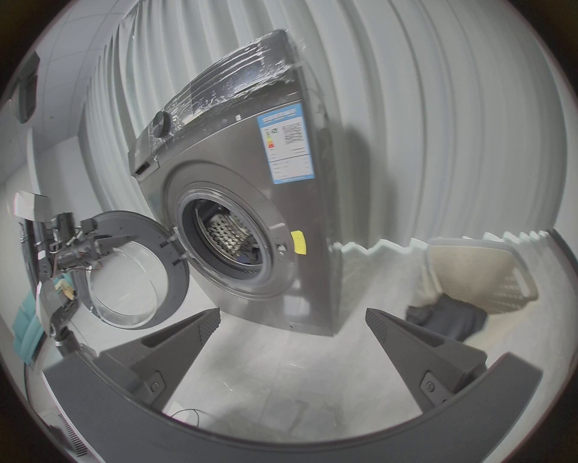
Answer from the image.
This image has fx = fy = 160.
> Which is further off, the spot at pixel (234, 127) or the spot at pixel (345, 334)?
The spot at pixel (345, 334).
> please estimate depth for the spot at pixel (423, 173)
It's 630 mm away.
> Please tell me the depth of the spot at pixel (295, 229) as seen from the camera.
Estimated at 301 mm.
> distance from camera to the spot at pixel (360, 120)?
It's 574 mm away.
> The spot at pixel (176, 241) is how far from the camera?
I'd say 478 mm.
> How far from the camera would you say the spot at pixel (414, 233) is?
Roughly 832 mm from the viewpoint.
